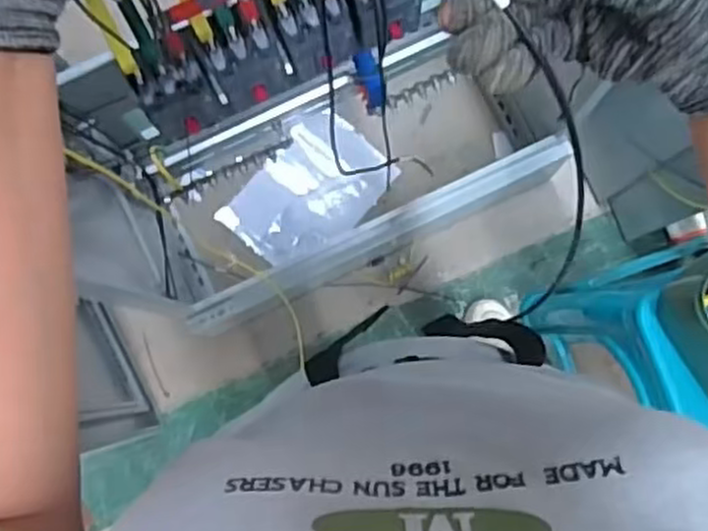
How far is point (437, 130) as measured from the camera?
140.6cm

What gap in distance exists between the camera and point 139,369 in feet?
4.528

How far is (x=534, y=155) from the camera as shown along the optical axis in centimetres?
125.2

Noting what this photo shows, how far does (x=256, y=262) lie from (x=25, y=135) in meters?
1.146

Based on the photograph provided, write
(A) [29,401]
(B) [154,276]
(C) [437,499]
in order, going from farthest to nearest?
(B) [154,276]
(A) [29,401]
(C) [437,499]

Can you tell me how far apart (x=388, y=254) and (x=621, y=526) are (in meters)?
1.171

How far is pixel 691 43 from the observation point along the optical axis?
0.268 meters

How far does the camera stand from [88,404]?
4.179ft

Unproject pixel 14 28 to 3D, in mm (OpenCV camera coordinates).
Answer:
(-112, -79, 253)

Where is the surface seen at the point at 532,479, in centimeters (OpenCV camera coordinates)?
(5.6, 6.7, 23.8)

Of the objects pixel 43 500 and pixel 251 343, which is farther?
pixel 251 343

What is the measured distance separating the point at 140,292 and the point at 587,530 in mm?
1022

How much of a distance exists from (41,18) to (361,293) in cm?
114.2

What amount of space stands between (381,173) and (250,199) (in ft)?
0.816

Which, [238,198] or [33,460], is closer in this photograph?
[33,460]

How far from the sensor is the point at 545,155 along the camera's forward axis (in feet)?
4.178

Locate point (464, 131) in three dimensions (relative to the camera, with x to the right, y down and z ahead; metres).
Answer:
(0.206, -0.249, 1.410)

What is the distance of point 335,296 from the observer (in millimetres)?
1383

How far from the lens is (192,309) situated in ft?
3.903

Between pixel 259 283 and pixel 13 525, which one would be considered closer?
pixel 13 525

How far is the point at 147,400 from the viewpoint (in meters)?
1.357

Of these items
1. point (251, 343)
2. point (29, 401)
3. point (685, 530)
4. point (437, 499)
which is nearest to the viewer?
point (685, 530)

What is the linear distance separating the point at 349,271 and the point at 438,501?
116.4 cm
